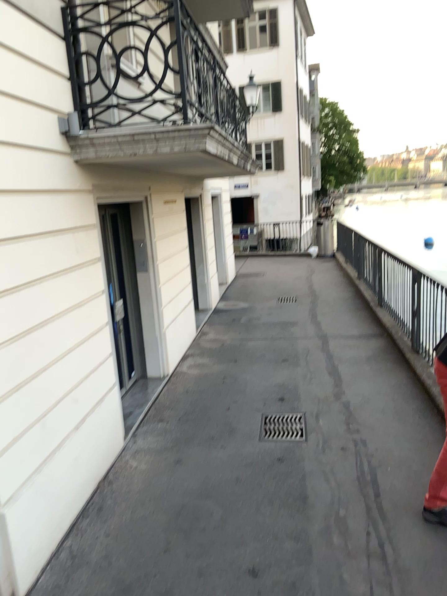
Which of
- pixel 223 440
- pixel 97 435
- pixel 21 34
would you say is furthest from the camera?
pixel 223 440

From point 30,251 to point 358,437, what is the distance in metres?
3.02

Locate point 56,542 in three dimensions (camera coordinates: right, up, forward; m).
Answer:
(-1.06, -1.55, 3.12)

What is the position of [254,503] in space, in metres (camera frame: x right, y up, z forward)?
(0.20, -1.44, 3.45)

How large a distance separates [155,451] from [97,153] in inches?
97.1

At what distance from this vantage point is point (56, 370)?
3.28 metres

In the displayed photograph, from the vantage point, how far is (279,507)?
3377 mm

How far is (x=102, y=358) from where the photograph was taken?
4082 millimetres

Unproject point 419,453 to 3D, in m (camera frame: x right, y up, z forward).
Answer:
(1.55, -1.25, 3.94)

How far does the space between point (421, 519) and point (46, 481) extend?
93.0 inches

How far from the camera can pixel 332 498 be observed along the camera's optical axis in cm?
344

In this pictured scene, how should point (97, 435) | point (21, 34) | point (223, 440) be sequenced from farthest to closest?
1. point (223, 440)
2. point (97, 435)
3. point (21, 34)

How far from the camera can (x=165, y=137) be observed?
12.0 feet

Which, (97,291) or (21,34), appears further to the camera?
(97,291)

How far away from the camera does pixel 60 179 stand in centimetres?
345

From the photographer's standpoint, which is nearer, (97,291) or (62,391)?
(62,391)

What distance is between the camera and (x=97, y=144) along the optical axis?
11.8ft

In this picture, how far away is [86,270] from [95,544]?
193cm

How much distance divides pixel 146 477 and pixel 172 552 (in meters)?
0.89

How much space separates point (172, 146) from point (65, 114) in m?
0.79

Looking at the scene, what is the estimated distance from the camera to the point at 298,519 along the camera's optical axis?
325cm

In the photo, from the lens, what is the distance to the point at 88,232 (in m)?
3.95
